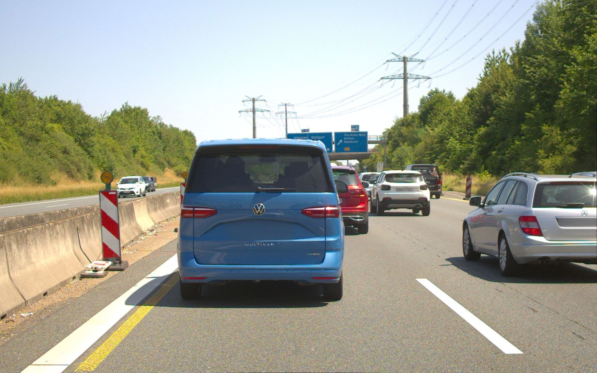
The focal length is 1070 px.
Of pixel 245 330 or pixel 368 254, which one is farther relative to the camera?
pixel 368 254

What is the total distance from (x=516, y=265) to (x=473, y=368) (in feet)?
22.3

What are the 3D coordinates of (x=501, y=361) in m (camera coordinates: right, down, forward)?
(1.63, 1.41, 8.47)

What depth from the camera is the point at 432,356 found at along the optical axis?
8.72 m

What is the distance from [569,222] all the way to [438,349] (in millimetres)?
5312

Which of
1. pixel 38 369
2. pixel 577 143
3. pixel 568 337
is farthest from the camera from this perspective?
pixel 577 143

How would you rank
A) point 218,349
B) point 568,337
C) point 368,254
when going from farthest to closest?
point 368,254
point 568,337
point 218,349

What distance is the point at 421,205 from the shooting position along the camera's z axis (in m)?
35.1

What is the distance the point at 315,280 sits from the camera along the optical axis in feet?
37.7

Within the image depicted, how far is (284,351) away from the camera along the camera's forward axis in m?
8.97

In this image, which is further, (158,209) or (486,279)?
(158,209)

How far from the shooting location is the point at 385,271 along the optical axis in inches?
629

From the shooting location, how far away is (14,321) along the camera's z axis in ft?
35.0

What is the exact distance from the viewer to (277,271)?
11.5 m

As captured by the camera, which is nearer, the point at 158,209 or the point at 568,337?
the point at 568,337

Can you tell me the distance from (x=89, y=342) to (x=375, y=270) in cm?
745

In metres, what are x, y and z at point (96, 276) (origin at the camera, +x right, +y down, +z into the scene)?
(-2.77, 1.29, 14.78)

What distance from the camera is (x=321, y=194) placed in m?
11.5

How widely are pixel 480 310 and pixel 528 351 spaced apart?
8.67 ft

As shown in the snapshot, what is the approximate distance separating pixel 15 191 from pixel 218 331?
7197cm

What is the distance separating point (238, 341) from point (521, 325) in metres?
2.87

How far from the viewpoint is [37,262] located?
12.6m

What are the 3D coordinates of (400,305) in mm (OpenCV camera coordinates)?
(1162, 1363, 11931)
